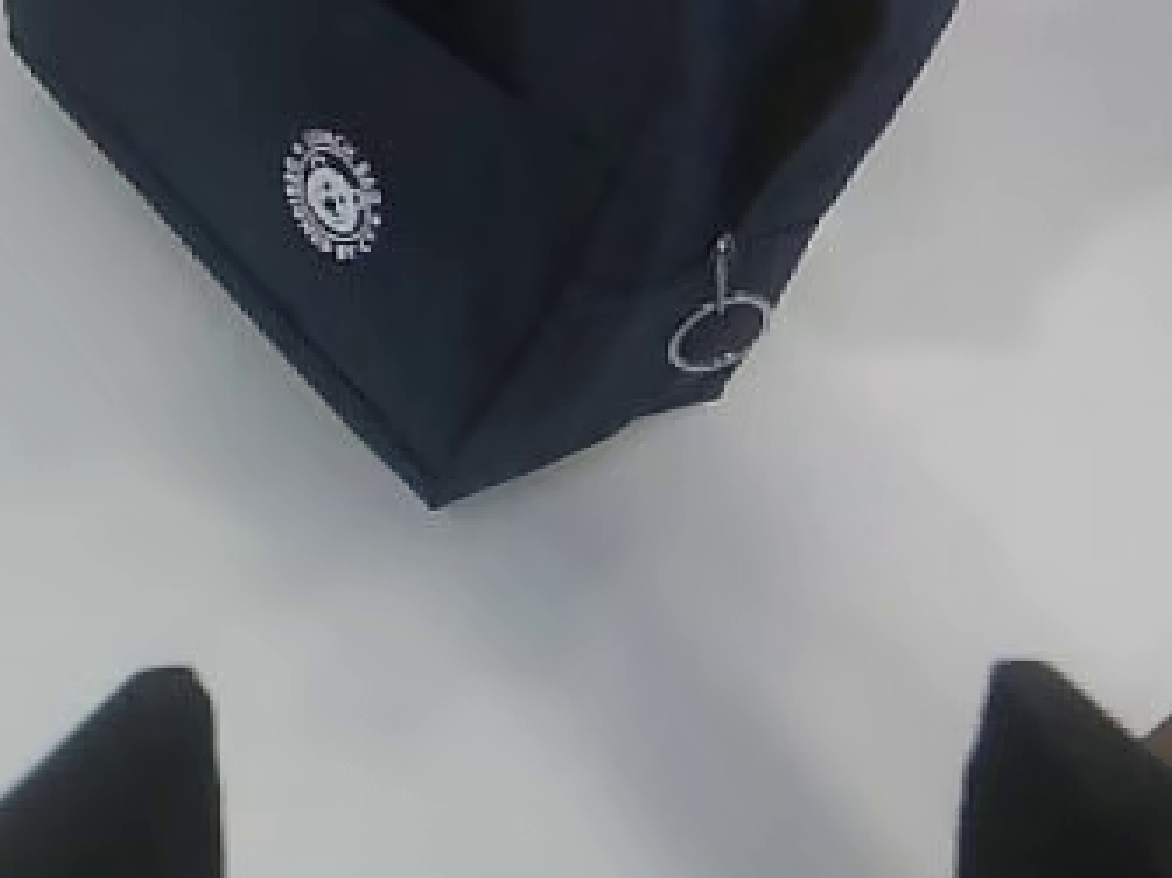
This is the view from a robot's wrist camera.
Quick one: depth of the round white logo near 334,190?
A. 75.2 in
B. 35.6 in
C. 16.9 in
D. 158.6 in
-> C. 16.9 in
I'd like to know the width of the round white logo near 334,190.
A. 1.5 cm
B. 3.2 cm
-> B. 3.2 cm
